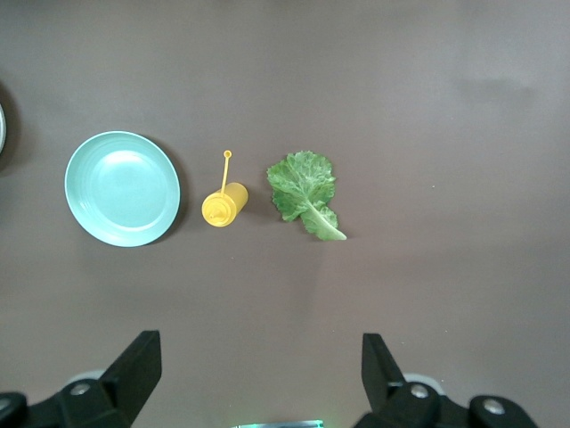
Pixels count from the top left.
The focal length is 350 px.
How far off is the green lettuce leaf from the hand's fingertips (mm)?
That's about 443 millimetres.
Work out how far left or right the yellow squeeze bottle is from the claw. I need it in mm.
Should be 70 millimetres left.
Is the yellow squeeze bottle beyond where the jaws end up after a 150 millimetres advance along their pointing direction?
yes
